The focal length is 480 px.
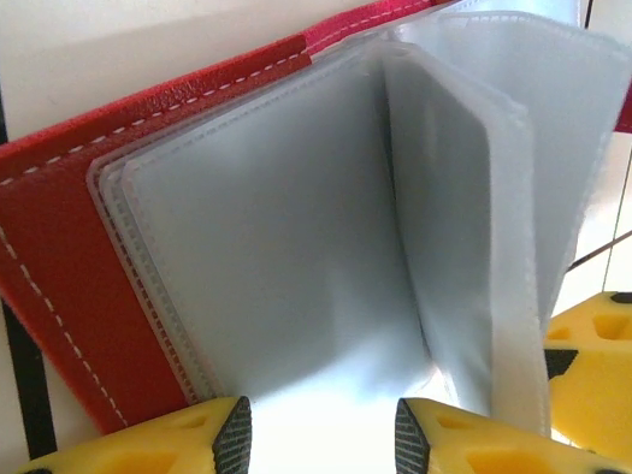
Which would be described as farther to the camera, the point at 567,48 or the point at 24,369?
the point at 567,48

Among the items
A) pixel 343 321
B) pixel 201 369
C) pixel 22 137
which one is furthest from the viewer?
pixel 343 321

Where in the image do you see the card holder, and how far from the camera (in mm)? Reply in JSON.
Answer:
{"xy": [46, 267], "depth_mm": 65}

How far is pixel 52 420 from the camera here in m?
0.07

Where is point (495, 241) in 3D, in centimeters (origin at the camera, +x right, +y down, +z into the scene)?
(2.8, 0.1, 7.5)

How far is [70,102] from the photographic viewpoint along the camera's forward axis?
0.07m

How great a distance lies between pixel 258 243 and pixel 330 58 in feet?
0.12

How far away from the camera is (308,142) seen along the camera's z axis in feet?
0.29

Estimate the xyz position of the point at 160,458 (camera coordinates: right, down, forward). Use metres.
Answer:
(-0.023, 0.033, 0.069)

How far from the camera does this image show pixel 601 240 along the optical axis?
0.26 m

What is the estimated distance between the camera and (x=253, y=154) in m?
0.08

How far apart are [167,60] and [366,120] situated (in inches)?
1.61

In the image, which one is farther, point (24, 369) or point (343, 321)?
point (343, 321)

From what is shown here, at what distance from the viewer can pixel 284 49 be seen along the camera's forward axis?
3.32 inches

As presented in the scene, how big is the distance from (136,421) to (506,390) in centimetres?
6.6

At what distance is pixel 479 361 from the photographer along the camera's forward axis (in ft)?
0.30

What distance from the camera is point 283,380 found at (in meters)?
0.10

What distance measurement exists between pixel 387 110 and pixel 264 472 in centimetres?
8.4
